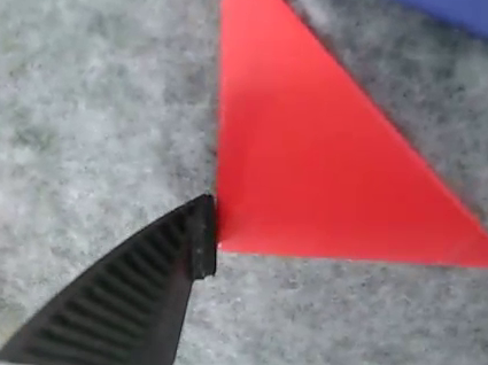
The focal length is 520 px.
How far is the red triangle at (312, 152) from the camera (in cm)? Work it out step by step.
Real span ≈ 4.5 cm
Edge pixels: (221, 234), (371, 101)
Apparent span = √((371 − 221)² + (234 − 101)²) = 200 px
Depth = focal length × real span / apparent span = 520 × 4.5 / 200 = 11.7 cm
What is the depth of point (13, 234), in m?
0.13
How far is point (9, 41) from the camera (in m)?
0.12
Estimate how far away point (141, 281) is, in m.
0.10
